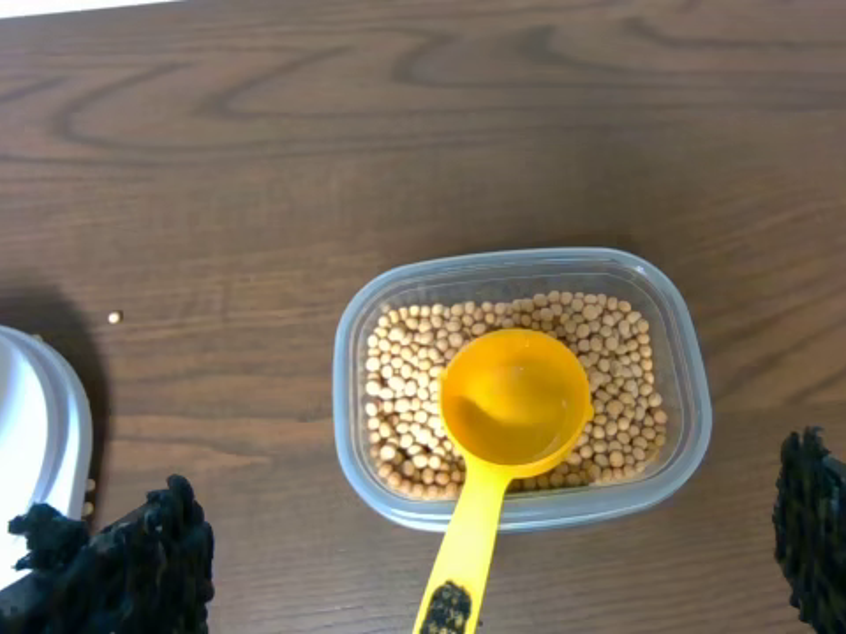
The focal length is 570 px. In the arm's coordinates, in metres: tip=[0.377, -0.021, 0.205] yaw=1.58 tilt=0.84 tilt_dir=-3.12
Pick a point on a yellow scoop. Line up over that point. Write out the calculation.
Yellow scoop: at (517, 412)
Where the gripper would land: (473, 545)
Offset right in the picture ≈ 0.019 m
Offset up in the picture ≈ 0.055 m
Picture right, in the arm's axes = (cos(yaw), sin(yaw)) = (cos(1.58), sin(1.58)) = (-0.009, 1.000)
Picture up, in the arm's axes = (-sin(yaw), cos(yaw)) = (-1.000, -0.009)
Move = offset right · picture right + offset up · picture up = 0.019 · (-0.009, 1.000) + 0.055 · (-1.000, -0.009) = (-0.055, 0.019) m
Target = tip + move = (0.377, -0.021) + (-0.055, 0.019) = (0.322, -0.002) m
Distance to move = √((-0.055)² + 0.019²) = 0.058 m
Already lined up (within 0.02 m)? 0.058 ≥ 0.02, so no
